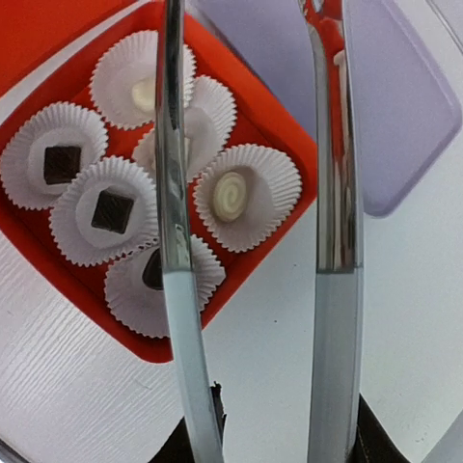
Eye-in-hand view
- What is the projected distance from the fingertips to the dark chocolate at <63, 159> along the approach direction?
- 14.0 centimetres
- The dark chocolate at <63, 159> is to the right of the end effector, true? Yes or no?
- no
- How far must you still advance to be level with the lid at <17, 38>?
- 17.9 centimetres
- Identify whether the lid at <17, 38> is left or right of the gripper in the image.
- left
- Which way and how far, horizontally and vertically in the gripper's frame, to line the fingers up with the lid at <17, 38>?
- 21.4 centimetres to the left, then 15.2 centimetres up
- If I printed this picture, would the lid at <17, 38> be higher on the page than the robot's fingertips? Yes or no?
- yes
